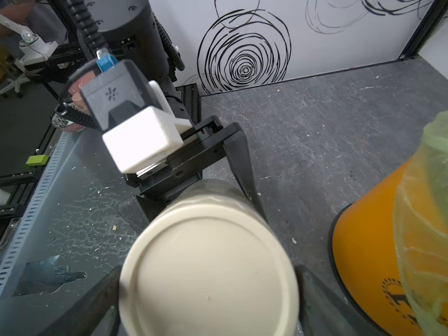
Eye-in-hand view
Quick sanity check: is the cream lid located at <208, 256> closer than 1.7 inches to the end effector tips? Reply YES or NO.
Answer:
YES
